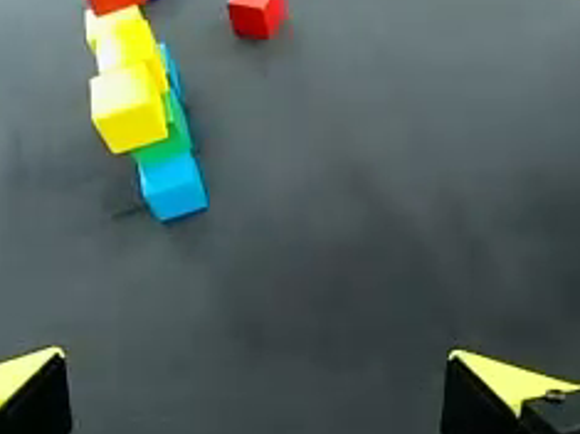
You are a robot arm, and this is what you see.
> If the image is split into two equal columns numbered 0 and 1 from the right, which holds the yellow cube at (127, 107), column 0 or column 1?
column 1
> If this photo were cropped to just its right half, would most of the yellow cube at (127, 107) survive the crop?
no
